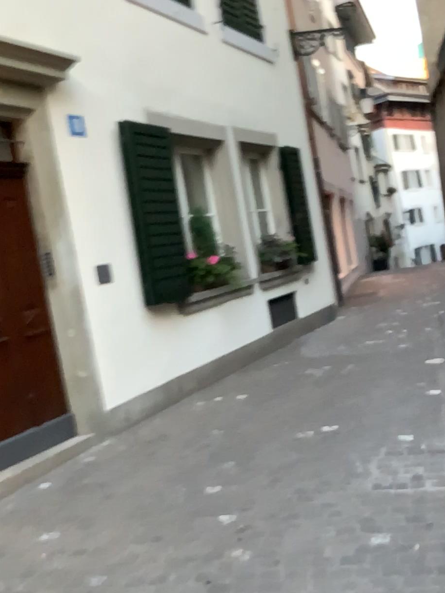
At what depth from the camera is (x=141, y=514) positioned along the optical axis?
13.0 ft

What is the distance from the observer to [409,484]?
3883 millimetres

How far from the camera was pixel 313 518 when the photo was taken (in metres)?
3.62

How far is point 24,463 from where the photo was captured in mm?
4976

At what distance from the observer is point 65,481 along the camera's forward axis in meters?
4.61
